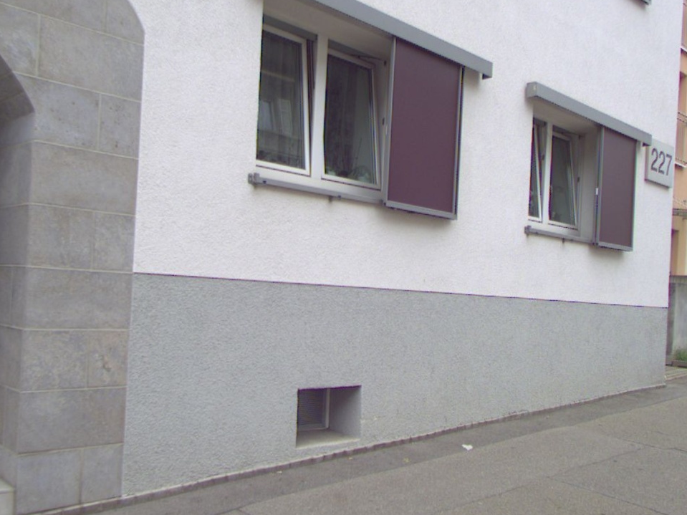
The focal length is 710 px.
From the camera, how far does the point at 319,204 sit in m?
5.12

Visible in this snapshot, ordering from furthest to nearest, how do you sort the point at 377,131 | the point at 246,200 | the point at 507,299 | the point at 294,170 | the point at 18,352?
the point at 507,299 → the point at 377,131 → the point at 294,170 → the point at 246,200 → the point at 18,352

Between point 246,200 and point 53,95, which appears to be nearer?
point 53,95

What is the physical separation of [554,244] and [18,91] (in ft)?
17.9

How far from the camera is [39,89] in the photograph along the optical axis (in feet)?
11.8

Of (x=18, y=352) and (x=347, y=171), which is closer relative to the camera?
(x=18, y=352)

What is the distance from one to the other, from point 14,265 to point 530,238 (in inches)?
195

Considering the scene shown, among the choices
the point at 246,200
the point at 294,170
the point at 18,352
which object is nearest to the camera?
the point at 18,352

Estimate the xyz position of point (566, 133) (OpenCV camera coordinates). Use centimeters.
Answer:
(251, -135, 841)

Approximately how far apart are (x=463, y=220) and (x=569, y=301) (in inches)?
78.0

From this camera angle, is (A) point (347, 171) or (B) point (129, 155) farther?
(A) point (347, 171)

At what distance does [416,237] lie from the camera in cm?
589

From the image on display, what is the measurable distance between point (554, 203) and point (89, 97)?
20.3 ft

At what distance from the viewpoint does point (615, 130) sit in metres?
8.07

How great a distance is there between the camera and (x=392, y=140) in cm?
550

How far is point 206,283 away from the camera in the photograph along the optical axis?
4.38 m

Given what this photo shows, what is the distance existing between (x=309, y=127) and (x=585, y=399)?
4.41 m

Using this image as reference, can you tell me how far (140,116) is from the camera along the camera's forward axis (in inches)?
157

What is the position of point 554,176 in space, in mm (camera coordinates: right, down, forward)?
(2456, -904, 8641)

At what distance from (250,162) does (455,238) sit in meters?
2.28

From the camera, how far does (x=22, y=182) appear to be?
3.67 metres

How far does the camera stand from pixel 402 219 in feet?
19.0

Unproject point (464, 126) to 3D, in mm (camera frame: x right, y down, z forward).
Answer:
(1037, -1096, 6368)
